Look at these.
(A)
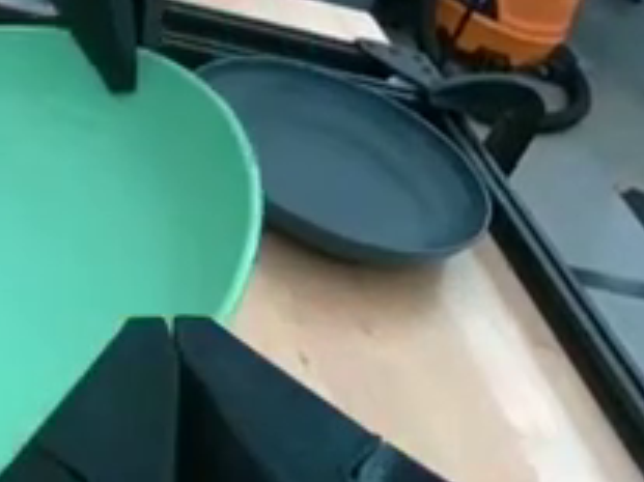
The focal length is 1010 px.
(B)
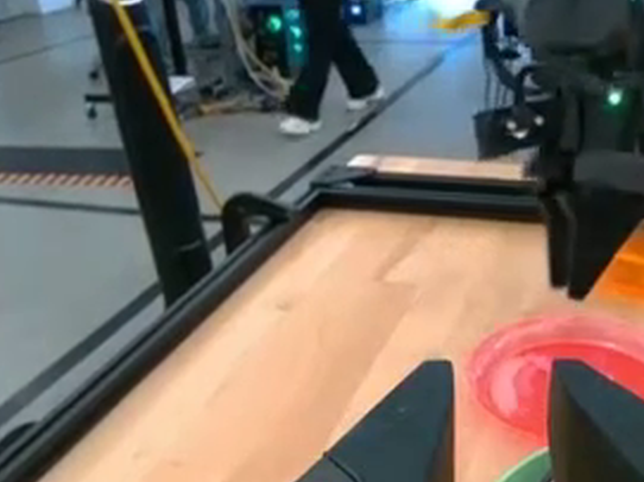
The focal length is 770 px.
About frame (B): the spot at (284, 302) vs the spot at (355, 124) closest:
spot at (284, 302)
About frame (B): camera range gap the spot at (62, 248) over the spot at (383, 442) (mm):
3028
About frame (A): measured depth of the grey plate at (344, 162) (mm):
641
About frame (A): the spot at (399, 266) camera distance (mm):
591
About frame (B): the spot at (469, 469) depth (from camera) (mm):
466
